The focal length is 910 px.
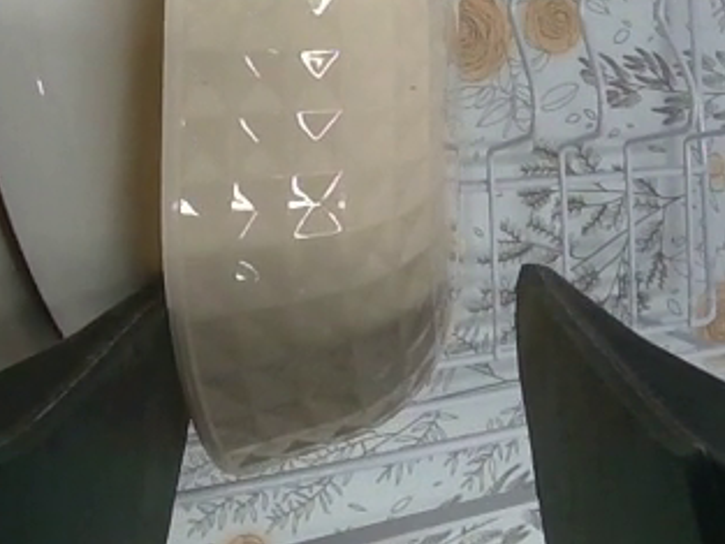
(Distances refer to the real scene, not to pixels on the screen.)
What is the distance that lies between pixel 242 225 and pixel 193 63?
23mm

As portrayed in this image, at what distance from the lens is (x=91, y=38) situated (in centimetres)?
12.1

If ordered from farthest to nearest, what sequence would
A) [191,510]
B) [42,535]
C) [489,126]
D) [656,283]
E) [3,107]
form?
[656,283]
[489,126]
[191,510]
[3,107]
[42,535]

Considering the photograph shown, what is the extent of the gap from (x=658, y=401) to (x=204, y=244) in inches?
2.55

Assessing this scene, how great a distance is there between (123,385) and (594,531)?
0.055 meters

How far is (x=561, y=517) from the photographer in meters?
0.121

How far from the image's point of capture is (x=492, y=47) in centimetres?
34.5

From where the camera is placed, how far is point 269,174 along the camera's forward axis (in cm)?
12.8

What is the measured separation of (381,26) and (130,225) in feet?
0.154

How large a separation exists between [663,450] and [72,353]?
0.065 meters

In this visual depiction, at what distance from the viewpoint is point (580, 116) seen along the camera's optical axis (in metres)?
0.366

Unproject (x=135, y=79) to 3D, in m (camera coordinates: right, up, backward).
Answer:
(-0.032, 0.027, -0.127)

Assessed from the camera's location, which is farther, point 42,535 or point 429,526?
point 429,526

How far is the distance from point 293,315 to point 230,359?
0.011 meters

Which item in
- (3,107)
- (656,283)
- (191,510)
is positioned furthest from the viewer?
(656,283)

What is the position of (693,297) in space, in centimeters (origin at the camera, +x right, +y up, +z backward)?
(14.5, -1.1, -40.2)

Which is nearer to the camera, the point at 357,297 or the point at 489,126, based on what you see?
the point at 357,297

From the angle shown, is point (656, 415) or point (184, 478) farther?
point (184, 478)

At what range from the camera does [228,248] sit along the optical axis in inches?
5.06

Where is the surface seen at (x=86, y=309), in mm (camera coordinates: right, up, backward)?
(-41, -5, -136)

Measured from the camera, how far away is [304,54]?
0.418 ft

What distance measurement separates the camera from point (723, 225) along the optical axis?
0.404 metres

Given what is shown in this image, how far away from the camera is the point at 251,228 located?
12.9 cm
